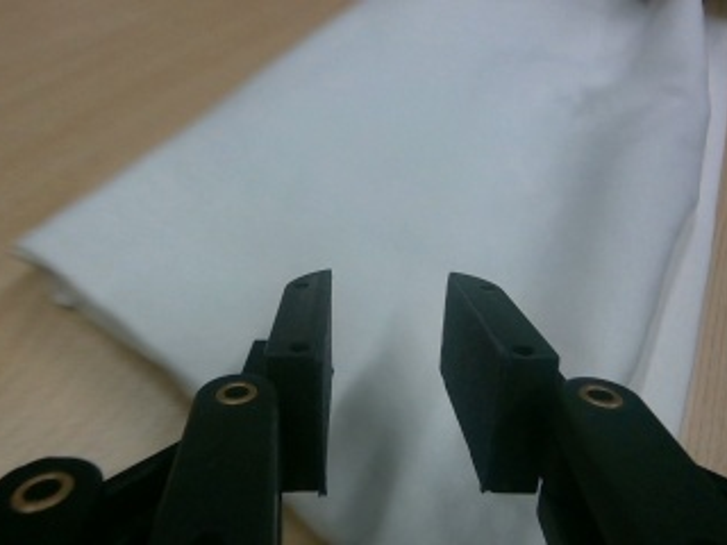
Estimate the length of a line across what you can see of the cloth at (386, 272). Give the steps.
Real span ≈ 22.4 cm
Edges: (55, 272), (707, 272)
Span in the image = 707 − 55 = 652 px
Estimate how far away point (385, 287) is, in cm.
16.3
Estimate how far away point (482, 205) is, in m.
0.190
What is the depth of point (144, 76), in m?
0.226
